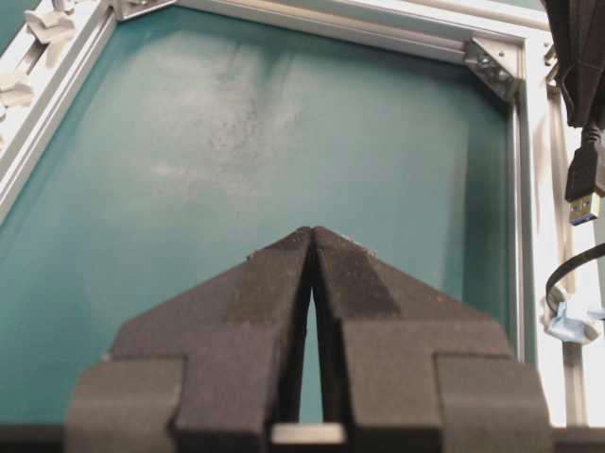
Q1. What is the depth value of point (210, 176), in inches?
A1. 12.1 inches

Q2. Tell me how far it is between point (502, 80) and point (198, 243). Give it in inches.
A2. 8.2 inches

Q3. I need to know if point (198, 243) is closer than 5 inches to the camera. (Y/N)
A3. N

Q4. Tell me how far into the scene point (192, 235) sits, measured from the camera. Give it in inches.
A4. 11.3 inches

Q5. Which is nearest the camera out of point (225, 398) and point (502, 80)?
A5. point (225, 398)

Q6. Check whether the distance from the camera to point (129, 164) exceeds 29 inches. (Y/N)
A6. N

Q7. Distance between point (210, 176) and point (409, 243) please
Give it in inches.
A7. 4.2 inches

